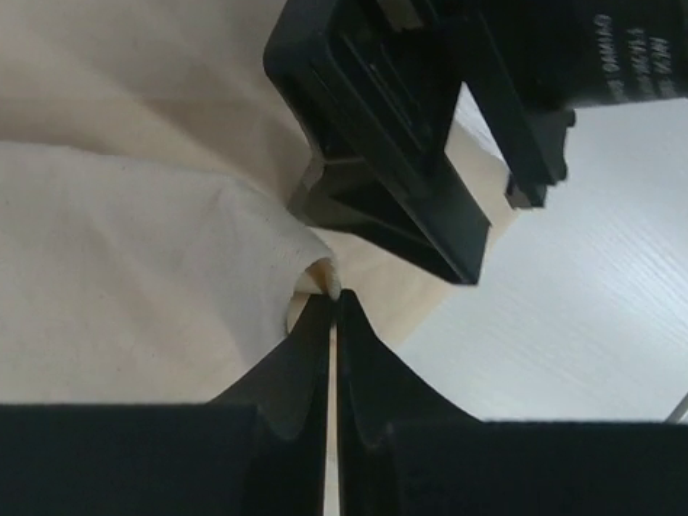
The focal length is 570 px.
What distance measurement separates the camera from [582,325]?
35.2 centimetres

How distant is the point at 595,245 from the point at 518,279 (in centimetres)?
5.2

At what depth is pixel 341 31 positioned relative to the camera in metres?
0.110

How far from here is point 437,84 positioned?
14.1 centimetres

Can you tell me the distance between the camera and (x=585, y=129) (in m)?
0.311

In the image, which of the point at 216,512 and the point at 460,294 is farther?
the point at 460,294

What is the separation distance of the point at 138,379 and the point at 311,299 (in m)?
0.126

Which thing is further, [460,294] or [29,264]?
[460,294]

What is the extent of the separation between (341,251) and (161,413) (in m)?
0.201

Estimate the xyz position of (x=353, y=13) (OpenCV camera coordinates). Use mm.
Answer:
(2, -50, 113)

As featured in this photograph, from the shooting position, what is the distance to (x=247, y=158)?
0.746 ft

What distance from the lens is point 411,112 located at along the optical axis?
0.131 m

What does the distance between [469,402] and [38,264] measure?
0.822 ft

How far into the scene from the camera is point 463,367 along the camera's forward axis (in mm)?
339

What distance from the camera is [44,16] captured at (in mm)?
209

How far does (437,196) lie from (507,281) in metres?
0.191

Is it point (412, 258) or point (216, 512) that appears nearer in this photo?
point (216, 512)

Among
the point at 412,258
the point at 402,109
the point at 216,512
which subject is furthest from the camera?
the point at 412,258

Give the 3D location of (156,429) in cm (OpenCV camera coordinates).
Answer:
(-1.1, 1.0, 3.4)

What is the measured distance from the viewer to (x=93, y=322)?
219 millimetres

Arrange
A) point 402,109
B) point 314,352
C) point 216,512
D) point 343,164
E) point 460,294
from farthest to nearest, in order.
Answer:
point 460,294 > point 343,164 > point 402,109 > point 314,352 > point 216,512

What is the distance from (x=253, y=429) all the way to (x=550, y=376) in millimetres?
354

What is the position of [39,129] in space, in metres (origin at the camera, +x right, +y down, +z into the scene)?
(-0.116, -0.049, 0.210)
